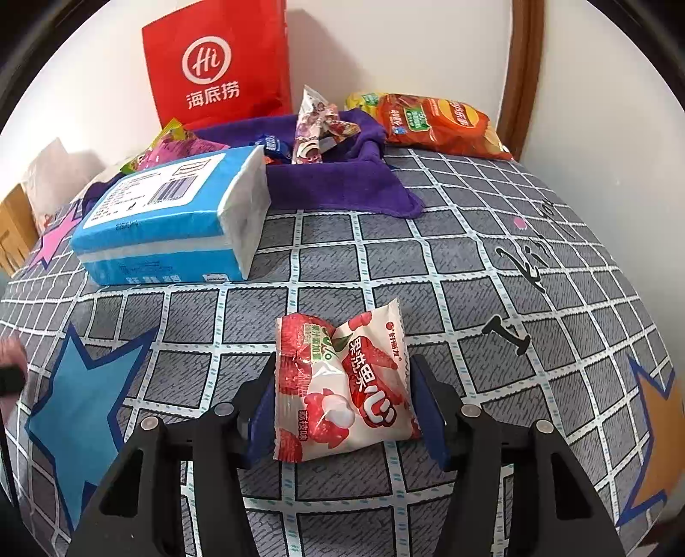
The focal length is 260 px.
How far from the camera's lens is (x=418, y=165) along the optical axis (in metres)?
0.264

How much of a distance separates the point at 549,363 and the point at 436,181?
200 millimetres

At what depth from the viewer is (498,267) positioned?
16.1 centimetres

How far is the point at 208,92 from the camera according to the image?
27.7 cm

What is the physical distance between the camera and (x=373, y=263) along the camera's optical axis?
16.4 centimetres

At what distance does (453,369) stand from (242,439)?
0.321 feet

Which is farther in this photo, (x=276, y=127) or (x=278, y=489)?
(x=276, y=127)

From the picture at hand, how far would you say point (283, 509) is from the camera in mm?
74

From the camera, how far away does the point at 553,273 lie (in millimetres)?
160

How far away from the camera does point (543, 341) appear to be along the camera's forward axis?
0.122 metres

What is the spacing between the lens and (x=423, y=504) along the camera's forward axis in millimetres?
75

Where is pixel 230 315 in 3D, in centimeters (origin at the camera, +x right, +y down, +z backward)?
(-6.6, 1.4, -13.7)

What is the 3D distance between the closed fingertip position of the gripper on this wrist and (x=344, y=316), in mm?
25

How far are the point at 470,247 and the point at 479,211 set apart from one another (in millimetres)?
59

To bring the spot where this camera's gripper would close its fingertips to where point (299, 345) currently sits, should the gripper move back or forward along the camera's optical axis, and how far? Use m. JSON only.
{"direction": "back", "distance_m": 0.022}

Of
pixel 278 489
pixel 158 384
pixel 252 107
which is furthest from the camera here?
pixel 252 107

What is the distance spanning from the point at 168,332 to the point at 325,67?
0.502 meters

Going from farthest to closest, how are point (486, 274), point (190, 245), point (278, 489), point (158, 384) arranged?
point (486, 274)
point (190, 245)
point (158, 384)
point (278, 489)

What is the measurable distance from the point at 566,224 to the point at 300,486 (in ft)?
1.107

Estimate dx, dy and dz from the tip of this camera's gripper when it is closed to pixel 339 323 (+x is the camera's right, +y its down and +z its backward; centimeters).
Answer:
(-0.6, -2.0, -0.6)

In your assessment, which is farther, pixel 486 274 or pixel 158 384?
pixel 486 274

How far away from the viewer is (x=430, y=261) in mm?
165

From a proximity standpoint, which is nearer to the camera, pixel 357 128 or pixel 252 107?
pixel 357 128

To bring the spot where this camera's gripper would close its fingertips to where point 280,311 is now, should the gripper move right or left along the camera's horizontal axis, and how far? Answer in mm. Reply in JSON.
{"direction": "left", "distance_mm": 38}

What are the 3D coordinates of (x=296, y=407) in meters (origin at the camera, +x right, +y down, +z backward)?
(-0.020, 0.046, -0.095)

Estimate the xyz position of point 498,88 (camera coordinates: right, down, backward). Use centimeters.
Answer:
(33.6, -45.0, -38.2)

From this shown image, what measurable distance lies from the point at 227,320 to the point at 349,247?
3.55 inches
